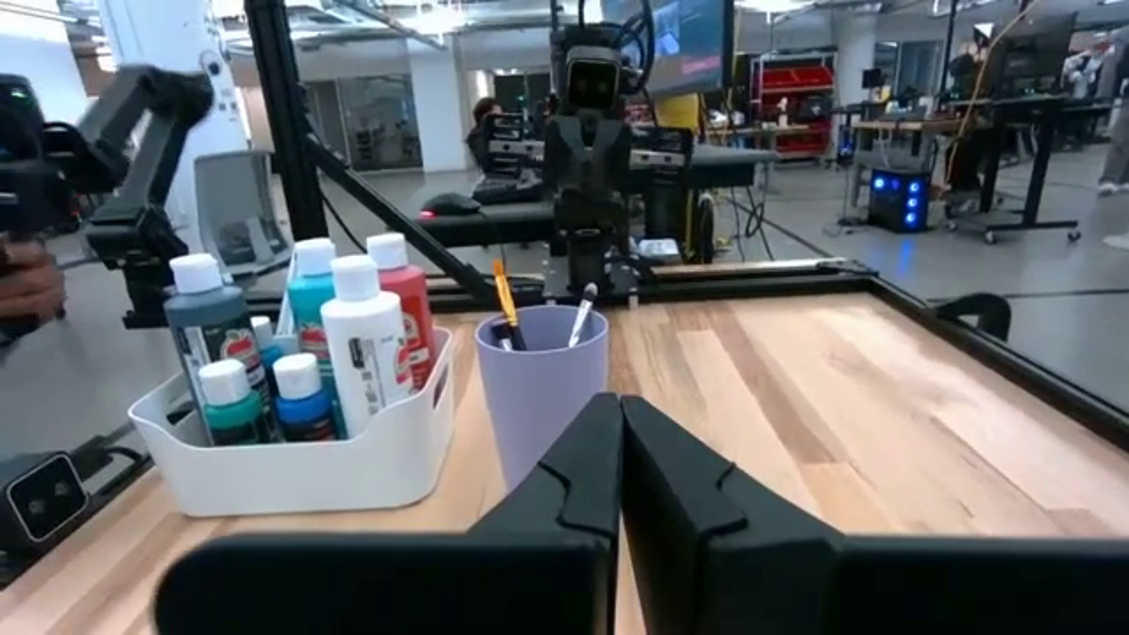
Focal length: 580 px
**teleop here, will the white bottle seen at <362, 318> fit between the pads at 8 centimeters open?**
yes

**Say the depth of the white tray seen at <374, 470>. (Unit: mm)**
374

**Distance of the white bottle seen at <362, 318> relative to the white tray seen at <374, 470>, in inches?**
4.0

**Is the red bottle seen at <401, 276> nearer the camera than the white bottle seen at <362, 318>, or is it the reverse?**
white bottle

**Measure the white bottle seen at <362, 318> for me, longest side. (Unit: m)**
0.096

